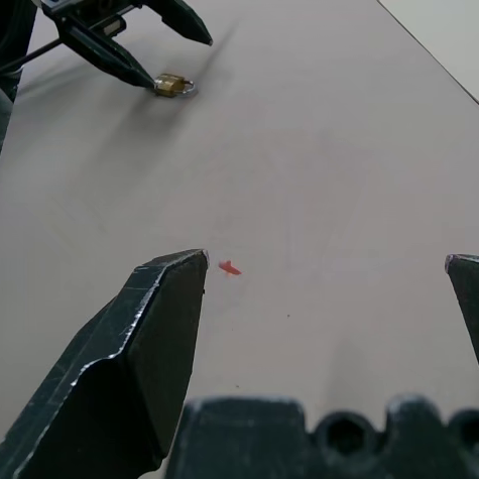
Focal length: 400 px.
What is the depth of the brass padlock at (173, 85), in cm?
34.9
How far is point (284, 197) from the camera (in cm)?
27.8
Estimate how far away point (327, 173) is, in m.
0.289
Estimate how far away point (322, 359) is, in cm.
20.4
